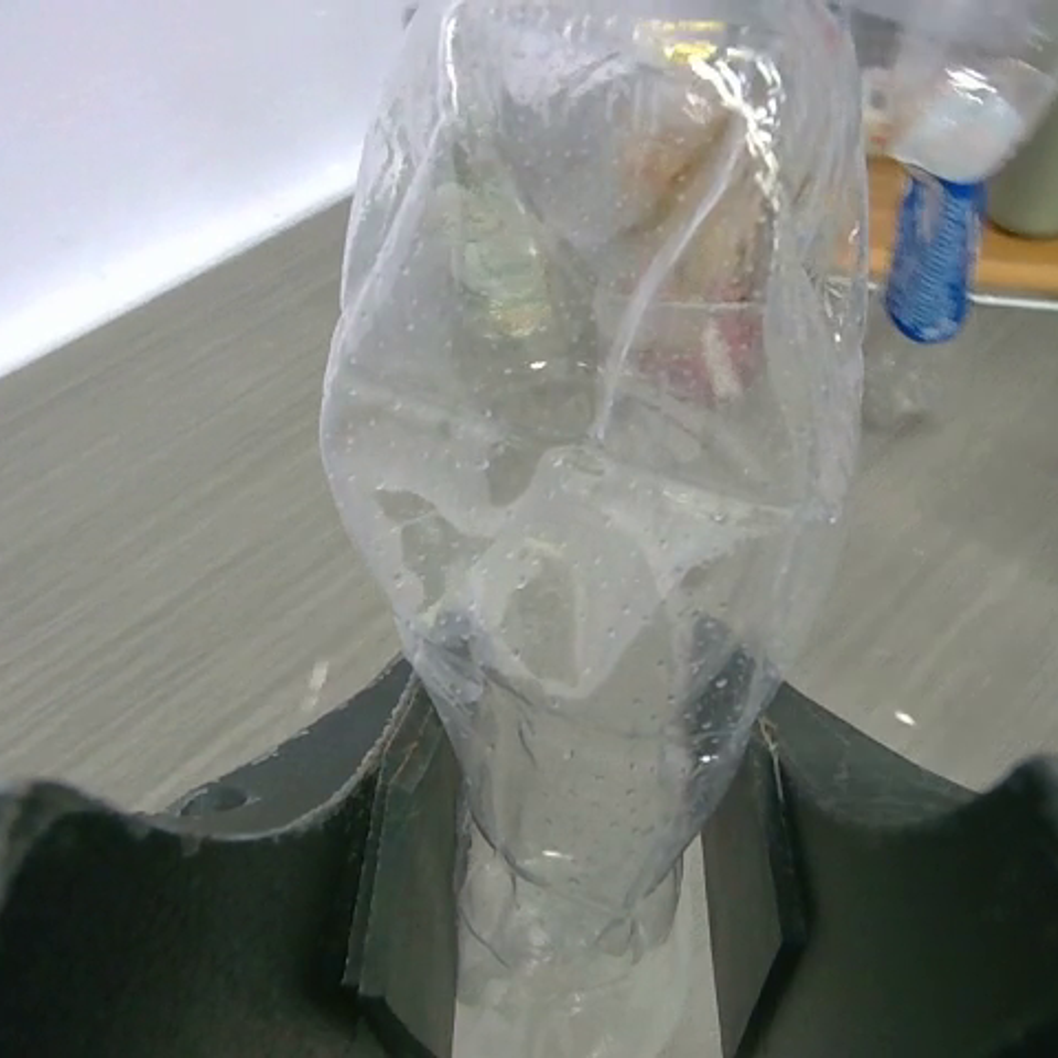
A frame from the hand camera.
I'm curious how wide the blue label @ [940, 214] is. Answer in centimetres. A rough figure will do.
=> Something like 3 cm.
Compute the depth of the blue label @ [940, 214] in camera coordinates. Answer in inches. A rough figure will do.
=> Depth: 13 in.
